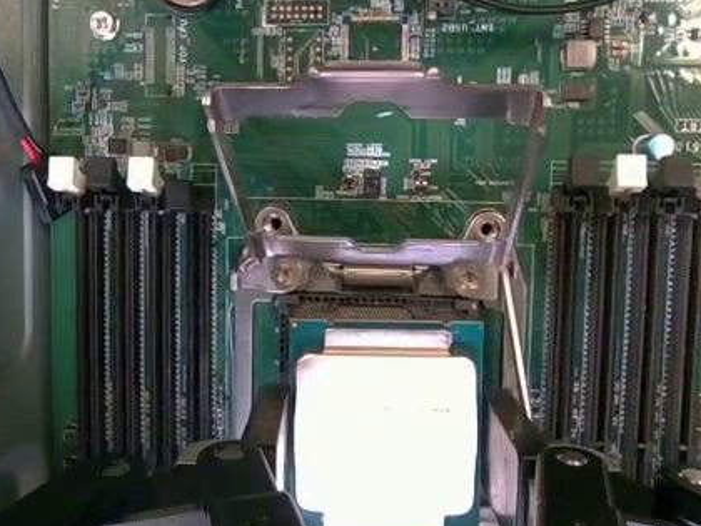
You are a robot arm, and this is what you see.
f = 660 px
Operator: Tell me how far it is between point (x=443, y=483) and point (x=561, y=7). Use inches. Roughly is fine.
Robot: 4
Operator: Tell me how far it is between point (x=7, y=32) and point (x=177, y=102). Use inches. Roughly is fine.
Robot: 2
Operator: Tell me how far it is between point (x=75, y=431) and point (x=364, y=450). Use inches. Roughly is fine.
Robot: 4
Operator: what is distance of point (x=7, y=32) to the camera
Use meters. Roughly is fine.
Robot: 0.16
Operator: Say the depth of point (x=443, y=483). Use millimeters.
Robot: 144
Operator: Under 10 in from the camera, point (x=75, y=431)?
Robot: Yes.
